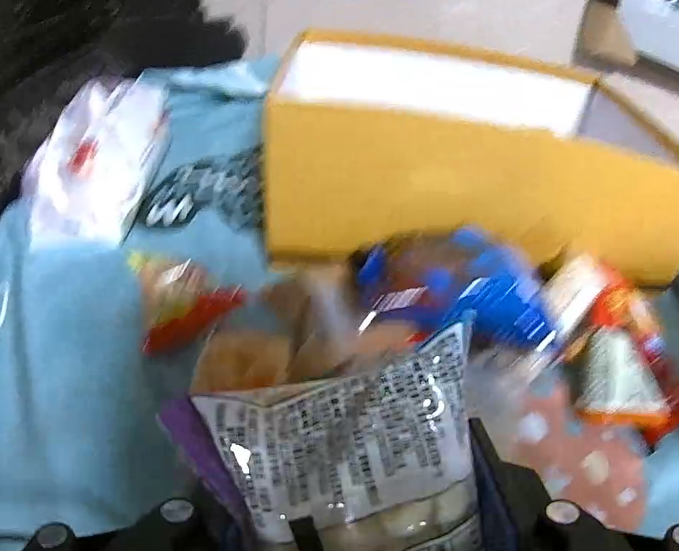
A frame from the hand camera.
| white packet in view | Yes |
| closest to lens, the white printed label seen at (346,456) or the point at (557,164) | white printed label seen at (346,456) |
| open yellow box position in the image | (476,182) |
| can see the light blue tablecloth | Yes |
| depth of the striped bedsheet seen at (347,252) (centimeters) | Not found |
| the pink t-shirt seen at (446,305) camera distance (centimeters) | No pink t-shirt in view |
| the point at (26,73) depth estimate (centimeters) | 32.0 |
